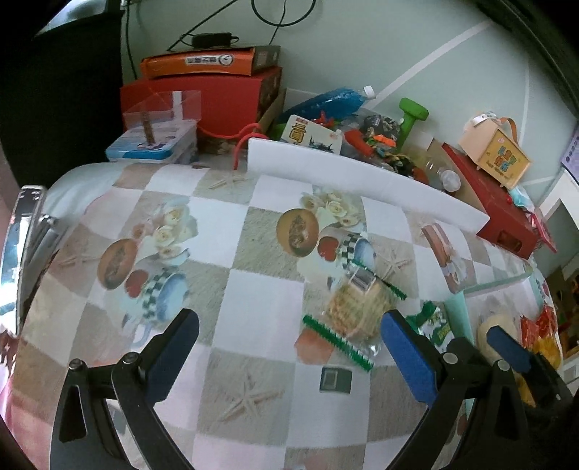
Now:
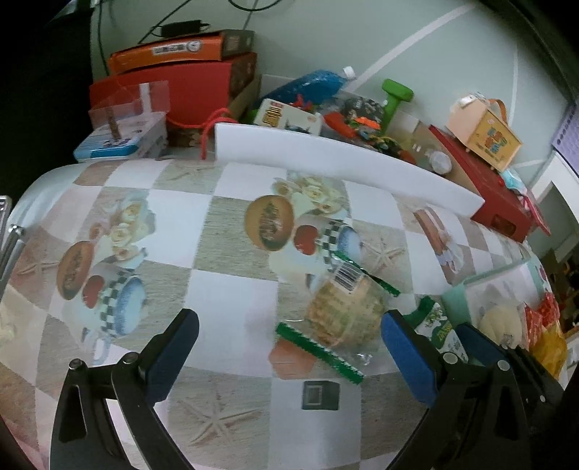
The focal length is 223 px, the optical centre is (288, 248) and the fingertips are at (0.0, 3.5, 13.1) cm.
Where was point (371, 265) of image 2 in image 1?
[382, 272]
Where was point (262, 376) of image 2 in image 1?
[287, 360]
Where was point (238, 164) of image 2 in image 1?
[269, 177]
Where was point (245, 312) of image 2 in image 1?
[275, 305]
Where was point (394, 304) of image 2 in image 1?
[401, 306]
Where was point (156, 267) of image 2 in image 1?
[198, 265]
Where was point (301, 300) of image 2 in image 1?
[323, 299]
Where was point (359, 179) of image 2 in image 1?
[375, 196]
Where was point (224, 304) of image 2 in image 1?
[257, 299]
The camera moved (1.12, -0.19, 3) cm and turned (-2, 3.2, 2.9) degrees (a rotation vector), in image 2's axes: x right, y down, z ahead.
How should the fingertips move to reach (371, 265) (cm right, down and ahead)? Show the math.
Match in image 1: (382, 272)
Lens distortion: small
Without the rotation = (382, 272) rotated by (2, -3.2, -2.9) degrees = (368, 259)
Disparity in y = 259 - 265 = -6 px, too small to triangulate
Depth ≈ 17.7 cm
Right of the camera ≈ 6.9 cm
Down from the camera ≈ 1.4 cm
From the fingertips = (right, down, depth) - fingertips = (6.9, 1.4, 17.7) - (0.0, 3.5, 13.1) = (6.9, -2.1, 4.6) cm
Between the fingers? no
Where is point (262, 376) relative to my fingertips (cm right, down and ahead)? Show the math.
Match in image 1: (287, 360)
Lens distortion: too large to triangulate
Depth ≈ 11.9 cm
Right of the camera ≈ -1.6 cm
Down from the camera ≈ 7.7 cm
From the fingertips = (right, down, depth) - fingertips = (-1.6, 7.7, 11.9) - (0.0, 3.5, 13.1) = (-1.6, 4.2, -1.2) cm
Between the fingers? no
